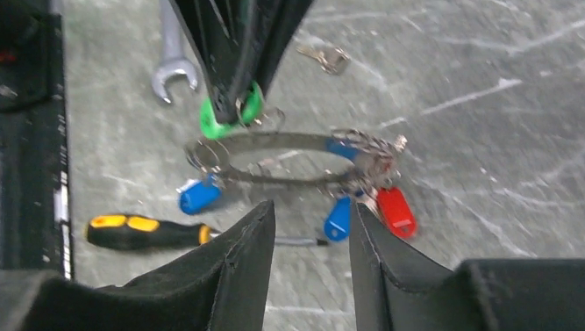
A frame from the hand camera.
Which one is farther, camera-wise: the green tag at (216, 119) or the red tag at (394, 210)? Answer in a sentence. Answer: Seen from the camera, of the green tag at (216, 119) and the red tag at (394, 210) the further one is the red tag.
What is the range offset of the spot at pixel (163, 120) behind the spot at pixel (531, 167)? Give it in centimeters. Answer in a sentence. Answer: Measured from the camera, the spot at pixel (163, 120) sits behind the spot at pixel (531, 167) by 7.7 cm.
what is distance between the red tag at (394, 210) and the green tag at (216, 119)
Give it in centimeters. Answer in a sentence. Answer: The Euclidean distance from the red tag at (394, 210) to the green tag at (216, 119) measures 17.4 cm.
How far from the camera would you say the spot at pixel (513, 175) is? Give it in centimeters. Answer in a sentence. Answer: The camera's distance to the spot at pixel (513, 175) comes out to 30.6 cm.
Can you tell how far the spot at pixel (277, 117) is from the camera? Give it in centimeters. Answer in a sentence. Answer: From where the picture was taken, the spot at pixel (277, 117) is about 36.2 cm away.
